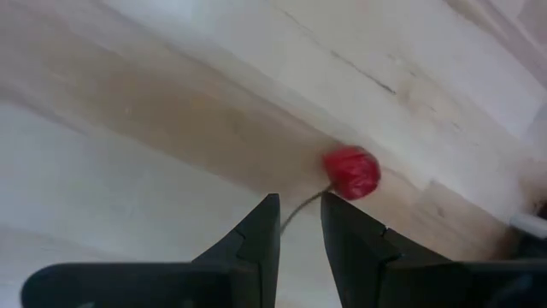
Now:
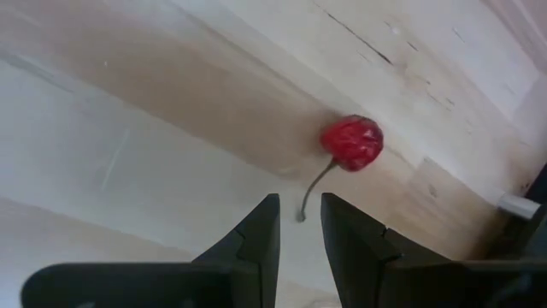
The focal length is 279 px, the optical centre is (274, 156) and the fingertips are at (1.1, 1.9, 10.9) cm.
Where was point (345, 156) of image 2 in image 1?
[349, 184]
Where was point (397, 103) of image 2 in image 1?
[400, 129]
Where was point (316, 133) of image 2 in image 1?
[319, 161]
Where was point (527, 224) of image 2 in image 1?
[540, 242]
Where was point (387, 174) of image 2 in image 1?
[392, 197]
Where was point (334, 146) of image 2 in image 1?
[335, 174]
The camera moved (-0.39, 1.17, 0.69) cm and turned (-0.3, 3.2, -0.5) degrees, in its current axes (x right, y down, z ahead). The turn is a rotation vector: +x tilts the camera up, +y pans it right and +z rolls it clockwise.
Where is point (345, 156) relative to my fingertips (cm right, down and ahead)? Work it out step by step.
In image 1: (349, 184)
Lens distortion: small
With the camera's turn undone = (349, 184) rotated by (0.3, -3.2, 0.5) degrees = (332, 183)
Parallax in y = 183 - 156 = 27 px
Pixels from centre = 183 - 156 = 27 px
Depth = (focal length * move down - pixels from centre * move ahead) / parallax = (279 * 1.17 - 27 * 0.69) / 27 = (326.43 - 18.63) / 27 = 307.8 / 27 = 11.4 cm
Right of the camera = (x - centre x) * depth / focal length = (345 - 274) * 11.4 / 279 = 2.9 cm
Down from the camera = (y - centre y) * depth / focal length = (156 - 156) * 11.4 / 279 = 0.0 cm
Offset = (right, down, depth) - fingertips = (2.9, 0.0, 11.4) - (1.1, 1.9, 10.9) = (1.8, -1.9, 0.5) cm
Between the fingers? maybe
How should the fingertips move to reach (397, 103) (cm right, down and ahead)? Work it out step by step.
In image 1: (400, 129)
Lens distortion: small
With the camera's turn undone = (400, 129) rotated by (0.3, -3.2, 0.5) degrees = (382, 129)
Parallax in y = 129 - 103 = 26 px
Pixels from centre = 129 - 156 = -27 px
Depth = (focal length * move down - pixels from centre * move ahead) / parallax = (279 * 1.17 - (-27) * 0.69) / 26 = (326.43 - (-18.63)) / 26 = 345.06 / 26 = 13.3 cm
Right of the camera = (x - centre x) * depth / focal length = (397 - 274) * 13.3 / 279 = 5.9 cm
Down from the camera = (y - centre y) * depth / focal length = (103 - 156) * 13.3 / 279 = -2.5 cm
Offset = (right, down, depth) - fingertips = (5.9, -2.5, 13.3) - (1.1, 1.9, 10.9) = (4.8, -4.4, 2.4) cm
Between the fingers? no
